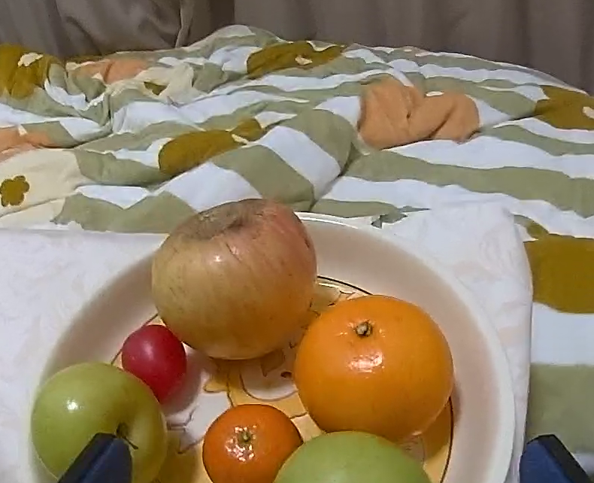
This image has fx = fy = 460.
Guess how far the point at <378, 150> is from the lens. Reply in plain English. The point at <378, 150> appears at a camera distance of 0.72 metres.
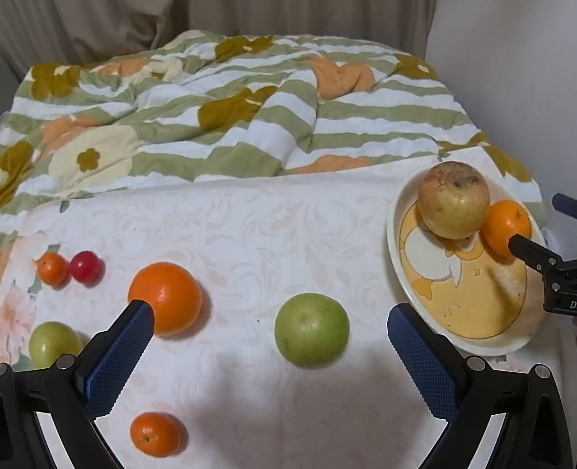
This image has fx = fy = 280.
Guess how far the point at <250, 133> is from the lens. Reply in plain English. The point at <250, 133> appears at a camera distance of 0.49 metres.
